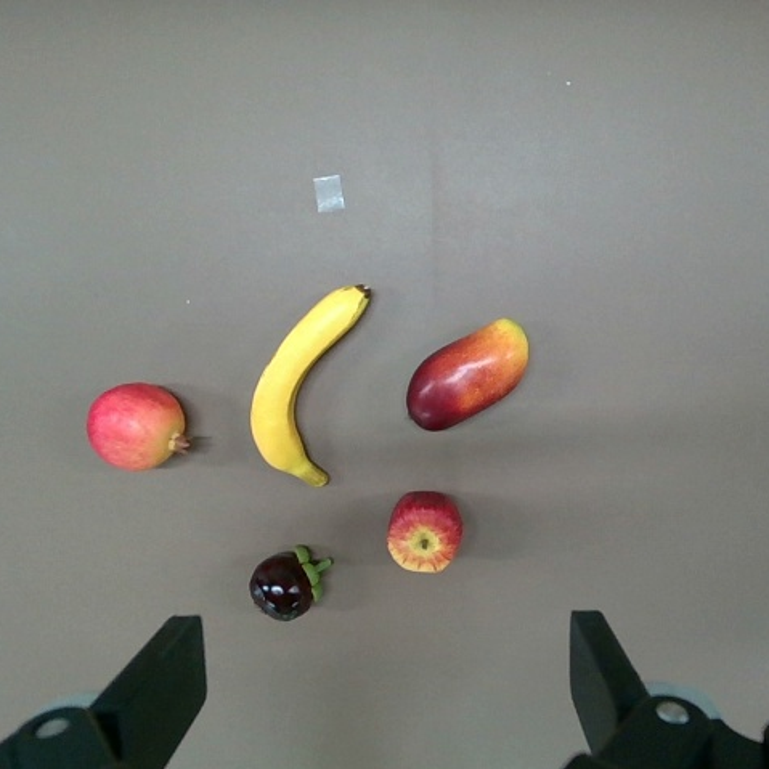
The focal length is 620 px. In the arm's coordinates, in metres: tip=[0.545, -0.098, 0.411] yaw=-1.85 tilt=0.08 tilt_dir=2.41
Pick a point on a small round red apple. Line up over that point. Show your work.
Small round red apple: at (427, 528)
Spot straight below the gripper: (433, 397)
Gap right in the image ≈ -0.007 m
Gap up in the image ≈ -0.113 m
Image right, in the arm's axes = (cos(yaw), sin(yaw)) = (cos(-1.85), sin(-1.85)) = (-0.276, -0.961)
Image up, in the arm's axes = (-sin(yaw), cos(yaw)) = (0.961, -0.276)
Move = gap right * image right + gap up * image up = -0.007 * (-0.276, -0.961) + (-0.113) * (0.961, -0.276) = (-0.107, 0.038) m
Target = tip + move = (0.545, -0.098) + (-0.107, 0.038) = (0.438, -0.060) m
Distance to move = sqrt((-0.107)^2 + 0.038^2) = 0.114 m
Lined up to begin with (within 0.02 m)? 0.114 >= 0.02, so no
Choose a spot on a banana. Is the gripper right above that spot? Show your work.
Banana: at (337, 312)
Spot straight below the gripper: (433, 397)
Gap right in the image ≈ -0.081 m
Gap up in the image ≈ 0.071 m
Image right, in the arm's axes = (cos(yaw), sin(yaw)) = (cos(-1.85), sin(-1.85)) = (-0.276, -0.961)
Image up, in the arm's axes = (-sin(yaw), cos(yaw)) = (0.961, -0.276)
Move = gap right * image right + gap up * image up = -0.081 * (-0.276, -0.961) + 0.071 * (0.961, -0.276) = (0.091, 0.058) m
Target = tip + move = (0.545, -0.098) + (0.091, 0.058) = (0.636, -0.040) m
Distance to move = sqrt(0.091^2 + 0.058^2) = 0.108 m
Lined up (within 0.02 m)? 0.108 >= 0.02, so no
